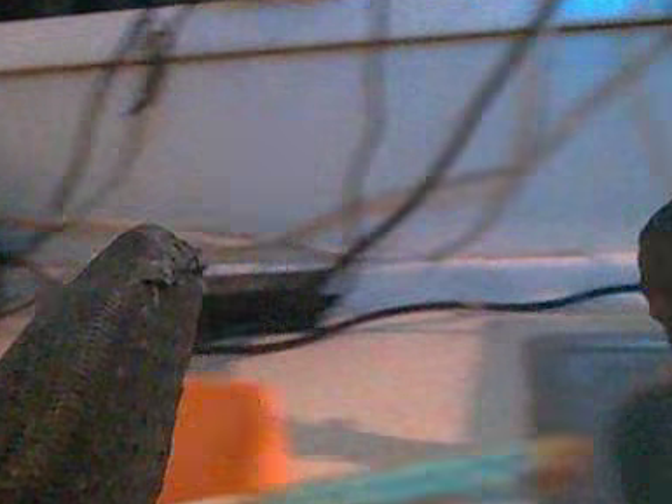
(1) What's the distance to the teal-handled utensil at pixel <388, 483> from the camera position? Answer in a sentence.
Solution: The image puts the teal-handled utensil at pixel <388, 483> at a depth of 15.5 cm.
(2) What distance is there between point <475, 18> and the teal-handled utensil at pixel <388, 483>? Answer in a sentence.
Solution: In the real scene, point <475, 18> and the teal-handled utensil at pixel <388, 483> are separated by 37.6 cm, point to point.
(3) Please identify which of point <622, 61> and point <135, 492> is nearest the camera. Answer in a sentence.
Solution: Of the two, point <622, 61> and point <135, 492>, the one nearest the camera is point <135, 492>.
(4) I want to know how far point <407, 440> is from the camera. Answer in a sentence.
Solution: The scene depth at point <407, 440> is 34.7 cm.
